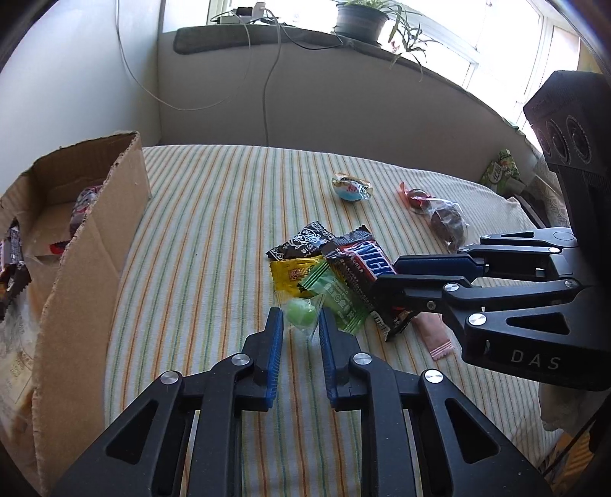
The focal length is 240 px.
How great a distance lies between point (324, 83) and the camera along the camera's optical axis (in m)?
0.460

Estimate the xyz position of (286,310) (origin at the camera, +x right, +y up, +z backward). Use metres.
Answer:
(-0.008, -0.030, -0.123)

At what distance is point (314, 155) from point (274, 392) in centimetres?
25.3

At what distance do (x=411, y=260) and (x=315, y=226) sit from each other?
0.074 meters

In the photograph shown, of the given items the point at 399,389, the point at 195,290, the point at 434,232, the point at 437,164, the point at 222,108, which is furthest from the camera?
the point at 437,164

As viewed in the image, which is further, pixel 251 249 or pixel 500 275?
pixel 251 249

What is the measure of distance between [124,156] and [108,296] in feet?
0.290

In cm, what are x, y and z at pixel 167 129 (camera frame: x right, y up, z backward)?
(-36.1, 33.4, -49.7)

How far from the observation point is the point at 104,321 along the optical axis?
9.3 cm

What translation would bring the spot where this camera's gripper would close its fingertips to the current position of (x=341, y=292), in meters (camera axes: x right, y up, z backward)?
(0.025, 0.011, -0.009)

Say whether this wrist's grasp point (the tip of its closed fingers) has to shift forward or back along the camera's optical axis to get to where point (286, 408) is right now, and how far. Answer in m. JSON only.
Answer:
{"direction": "back", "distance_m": 0.035}

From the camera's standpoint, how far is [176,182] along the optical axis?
0.640 ft

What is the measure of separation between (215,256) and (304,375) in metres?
0.094

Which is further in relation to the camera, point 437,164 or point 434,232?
point 437,164

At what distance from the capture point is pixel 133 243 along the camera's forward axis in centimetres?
14.2

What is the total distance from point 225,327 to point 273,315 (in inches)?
1.28

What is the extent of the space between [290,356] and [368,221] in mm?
136

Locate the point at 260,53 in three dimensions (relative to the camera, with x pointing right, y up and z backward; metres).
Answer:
(-0.094, 0.457, -0.386)

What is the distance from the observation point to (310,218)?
0.625 ft

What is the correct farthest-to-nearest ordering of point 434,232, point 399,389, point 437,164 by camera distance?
1. point 437,164
2. point 434,232
3. point 399,389

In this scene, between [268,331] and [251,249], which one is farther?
[251,249]

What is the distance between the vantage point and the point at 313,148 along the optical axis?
1.966 feet

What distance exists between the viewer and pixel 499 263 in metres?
0.101

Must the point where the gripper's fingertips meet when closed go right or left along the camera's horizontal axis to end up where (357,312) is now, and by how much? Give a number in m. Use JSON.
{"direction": "right", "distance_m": 0.035}

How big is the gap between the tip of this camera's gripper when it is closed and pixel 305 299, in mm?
12

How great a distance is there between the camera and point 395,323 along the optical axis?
0.125 meters

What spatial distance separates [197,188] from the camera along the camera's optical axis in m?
0.193
